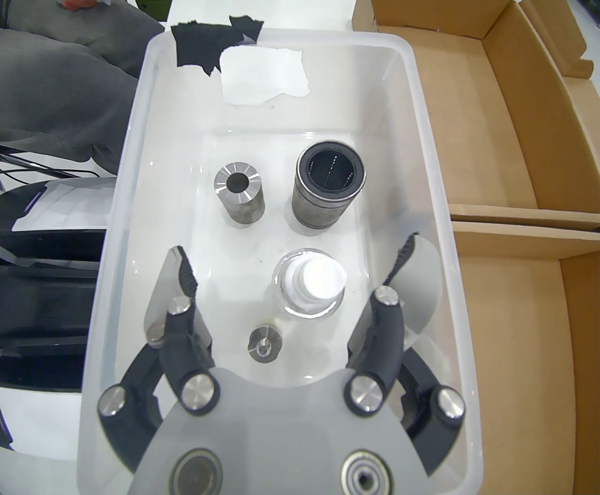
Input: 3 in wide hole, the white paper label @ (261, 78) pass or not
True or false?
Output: True
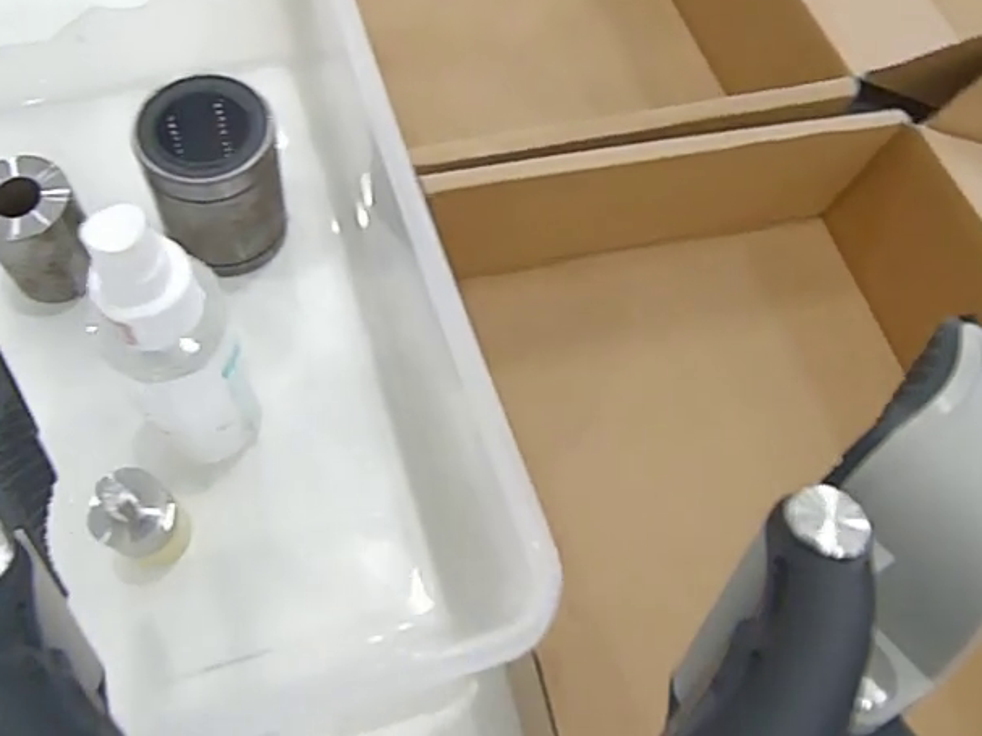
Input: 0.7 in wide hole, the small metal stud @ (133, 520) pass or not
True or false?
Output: False
